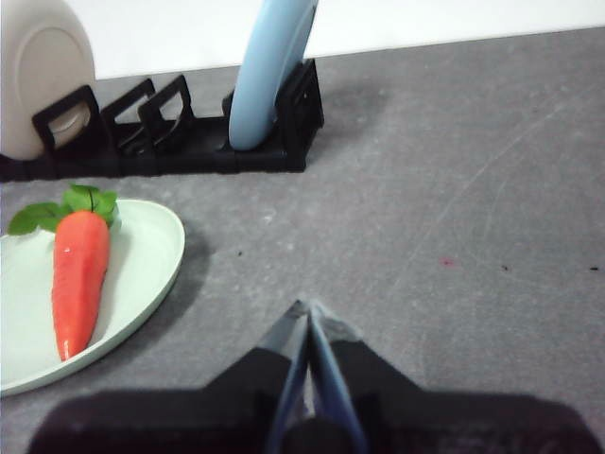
The camera sees the surface at (322, 139) at a depth of 19.0 inches.
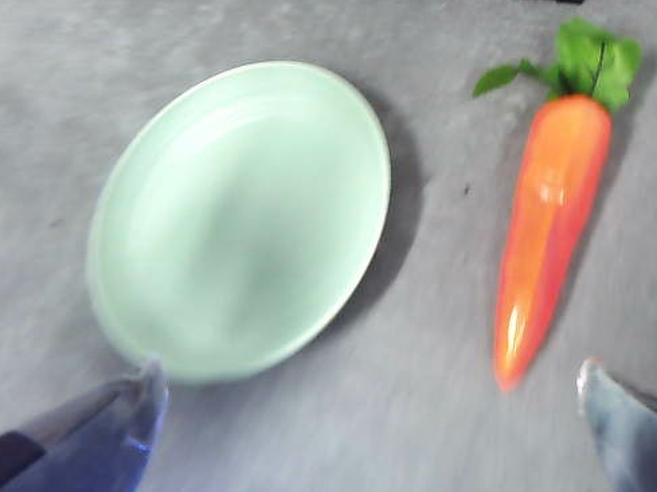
The camera sees the surface at (171, 31) at a depth of 18.8 inches.
